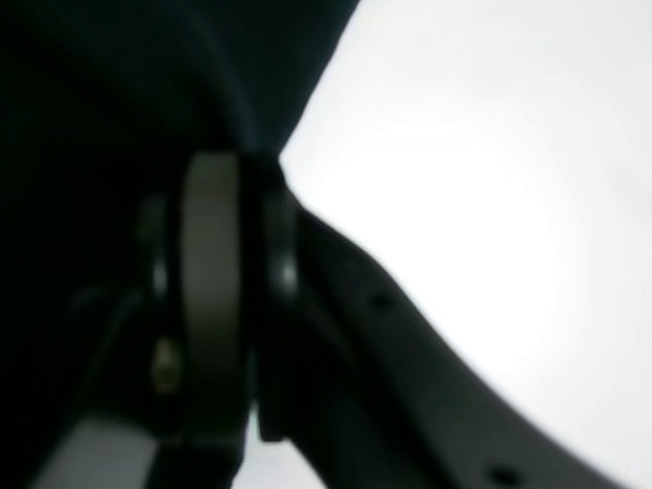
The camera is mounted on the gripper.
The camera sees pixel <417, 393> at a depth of 7 cm.
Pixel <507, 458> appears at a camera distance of 6 cm.
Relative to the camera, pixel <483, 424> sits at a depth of 7 cm.
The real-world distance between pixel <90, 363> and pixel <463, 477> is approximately 4 cm.
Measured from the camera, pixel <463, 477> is 6 cm away.
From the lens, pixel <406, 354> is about 8 cm away.
